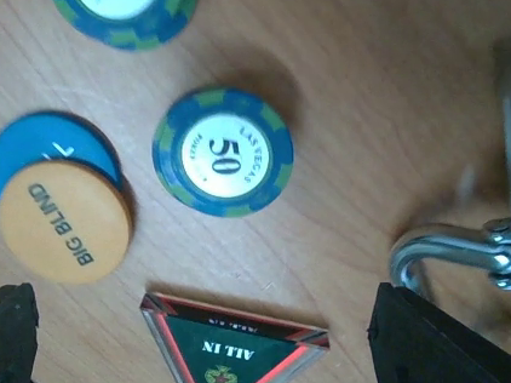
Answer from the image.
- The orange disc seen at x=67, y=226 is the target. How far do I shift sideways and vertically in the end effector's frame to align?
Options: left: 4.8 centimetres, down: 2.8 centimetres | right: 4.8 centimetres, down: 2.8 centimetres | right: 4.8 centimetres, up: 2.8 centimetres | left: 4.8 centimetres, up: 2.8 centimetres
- left: 4.8 centimetres, down: 2.8 centimetres
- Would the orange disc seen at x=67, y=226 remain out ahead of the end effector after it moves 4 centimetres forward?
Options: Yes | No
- Yes
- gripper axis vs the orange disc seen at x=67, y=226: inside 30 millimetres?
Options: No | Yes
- No
